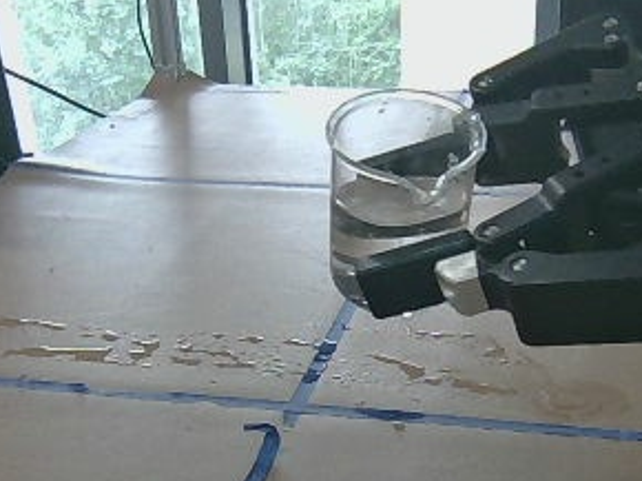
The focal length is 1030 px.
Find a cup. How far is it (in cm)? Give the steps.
Location: (408, 149)
Edges: (330, 197), (470, 193)
Span in pixels = sqrt((470 - 330)**2 + (197 - 193)**2) = 140 px
Physical span ~ 4.1 cm
Distance from the camera = focal length * physical span / span in pixels = 1030 * 4.1 / 140 = 30.2 cm
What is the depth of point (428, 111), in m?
0.31
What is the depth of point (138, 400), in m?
0.61
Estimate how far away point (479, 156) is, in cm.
29.2
